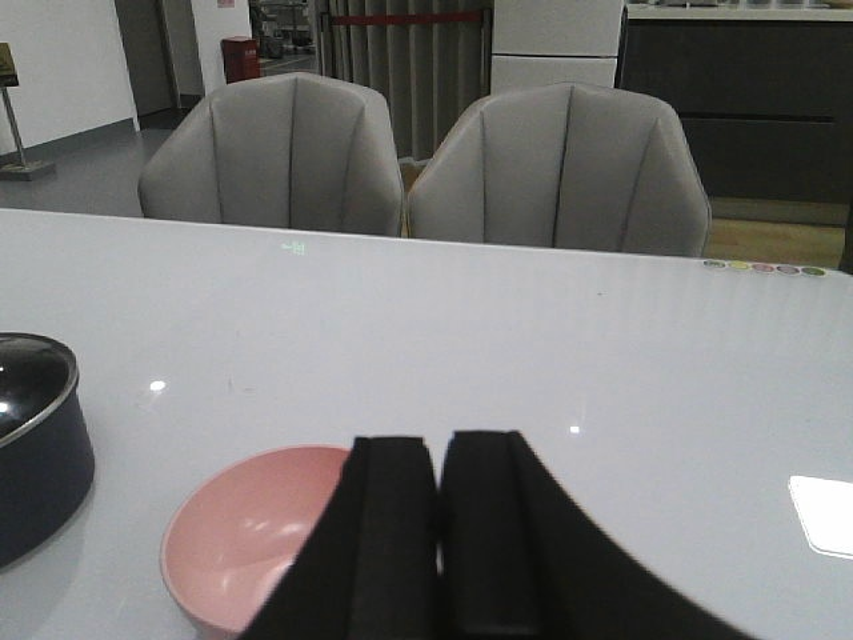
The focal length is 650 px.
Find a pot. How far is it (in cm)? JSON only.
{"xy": [45, 447], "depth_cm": 40.1}
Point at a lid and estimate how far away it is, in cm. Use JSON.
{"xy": [36, 366], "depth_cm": 49.6}
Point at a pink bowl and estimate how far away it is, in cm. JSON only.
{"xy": [235, 536], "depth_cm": 39.8}
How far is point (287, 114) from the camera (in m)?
1.229
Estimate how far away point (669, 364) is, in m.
0.615
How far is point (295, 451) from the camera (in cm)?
41.5
